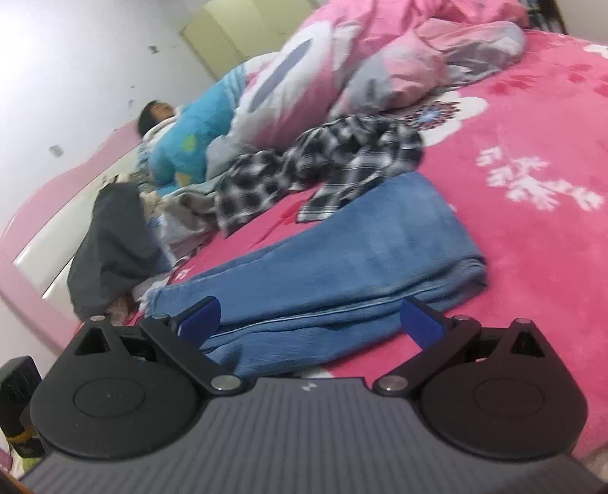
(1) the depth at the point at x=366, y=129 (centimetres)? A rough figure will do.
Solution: 48 cm
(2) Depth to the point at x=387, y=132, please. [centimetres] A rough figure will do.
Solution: 46 cm
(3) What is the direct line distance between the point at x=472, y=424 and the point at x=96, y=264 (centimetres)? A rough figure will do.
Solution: 72 cm
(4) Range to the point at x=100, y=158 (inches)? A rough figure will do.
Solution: 45 in
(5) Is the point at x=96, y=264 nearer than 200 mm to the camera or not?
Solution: no
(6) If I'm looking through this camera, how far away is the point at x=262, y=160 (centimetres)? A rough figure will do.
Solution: 65 cm
